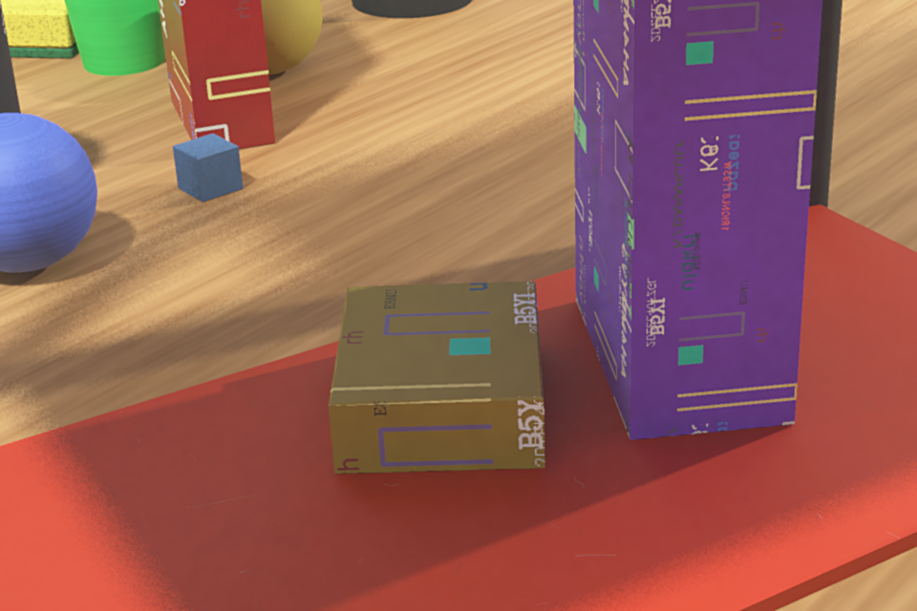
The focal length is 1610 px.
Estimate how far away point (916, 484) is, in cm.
50.9
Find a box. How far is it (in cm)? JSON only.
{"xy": [438, 379], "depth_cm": 52.5}
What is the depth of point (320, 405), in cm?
56.7
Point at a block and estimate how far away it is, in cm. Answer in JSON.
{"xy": [207, 167], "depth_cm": 73.7}
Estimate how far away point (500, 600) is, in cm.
46.6
